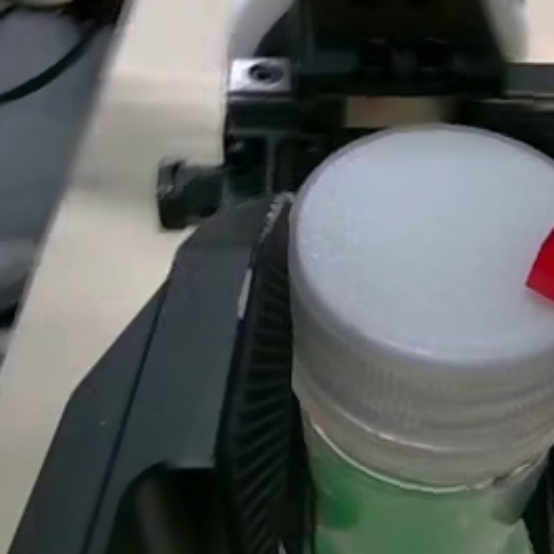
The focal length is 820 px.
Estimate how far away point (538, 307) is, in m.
0.087
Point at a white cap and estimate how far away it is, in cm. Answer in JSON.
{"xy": [438, 369], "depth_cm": 8.3}
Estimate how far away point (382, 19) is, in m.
0.147
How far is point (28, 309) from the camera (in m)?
0.313
